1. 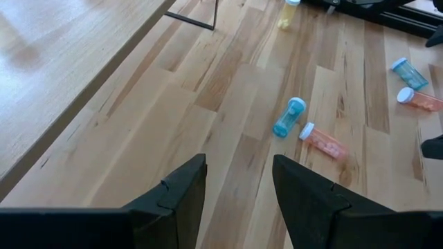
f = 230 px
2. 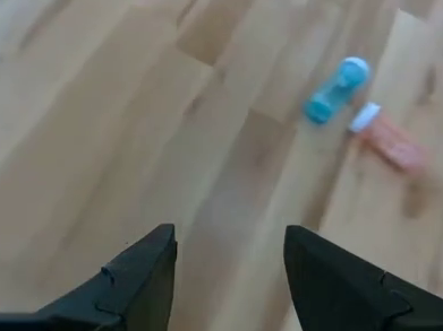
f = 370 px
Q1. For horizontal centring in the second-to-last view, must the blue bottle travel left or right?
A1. left

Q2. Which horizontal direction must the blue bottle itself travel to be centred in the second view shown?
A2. left

